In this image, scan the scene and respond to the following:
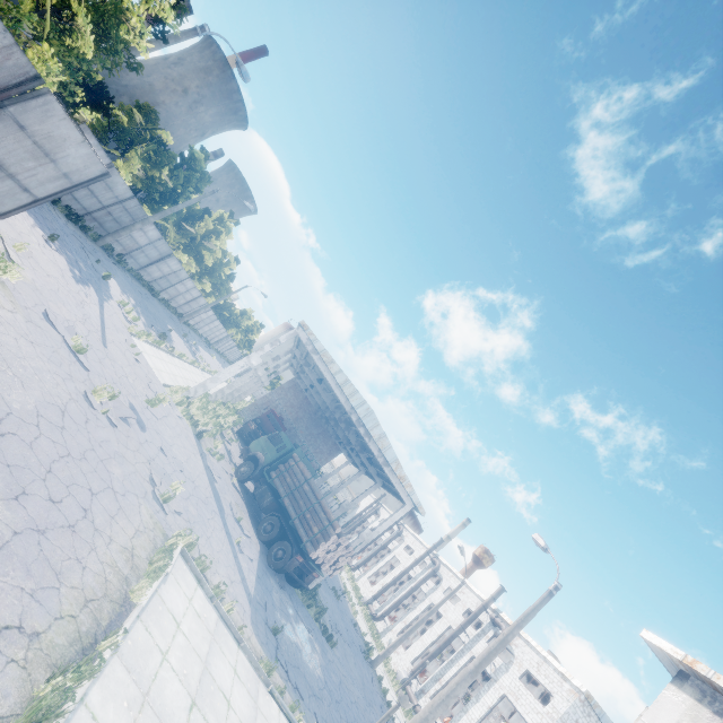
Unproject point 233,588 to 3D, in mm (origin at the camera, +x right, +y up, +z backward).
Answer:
(-4112, -7264, -11594)

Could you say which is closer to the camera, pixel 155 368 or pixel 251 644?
pixel 251 644

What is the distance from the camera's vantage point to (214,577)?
35.2ft

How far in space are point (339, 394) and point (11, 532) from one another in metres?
17.8

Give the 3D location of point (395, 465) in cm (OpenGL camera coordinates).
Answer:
(215, -651, -2253)

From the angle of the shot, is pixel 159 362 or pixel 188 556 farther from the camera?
pixel 159 362

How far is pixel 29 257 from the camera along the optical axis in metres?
12.2

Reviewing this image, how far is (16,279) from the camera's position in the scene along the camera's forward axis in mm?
9969

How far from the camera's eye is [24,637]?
15.2 ft

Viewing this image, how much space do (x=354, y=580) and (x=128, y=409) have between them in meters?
48.3

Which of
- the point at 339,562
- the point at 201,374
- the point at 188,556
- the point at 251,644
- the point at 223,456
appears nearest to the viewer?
the point at 188,556

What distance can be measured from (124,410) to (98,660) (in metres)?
7.82

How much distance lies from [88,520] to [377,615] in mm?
46720

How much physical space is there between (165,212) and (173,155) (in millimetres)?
6320

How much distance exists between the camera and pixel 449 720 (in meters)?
31.1

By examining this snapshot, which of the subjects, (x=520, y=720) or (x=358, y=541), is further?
(x=520, y=720)

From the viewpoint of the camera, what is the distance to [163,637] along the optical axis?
7.08m

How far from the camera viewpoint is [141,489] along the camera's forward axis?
9.82m

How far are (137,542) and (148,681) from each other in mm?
2862

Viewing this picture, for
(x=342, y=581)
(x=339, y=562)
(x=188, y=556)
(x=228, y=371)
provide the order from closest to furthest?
1. (x=188, y=556)
2. (x=339, y=562)
3. (x=228, y=371)
4. (x=342, y=581)

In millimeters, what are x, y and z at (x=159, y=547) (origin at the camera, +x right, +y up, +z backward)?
(-4868, -4486, -8727)

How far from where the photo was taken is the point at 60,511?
6.53 m

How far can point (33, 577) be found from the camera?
525 centimetres
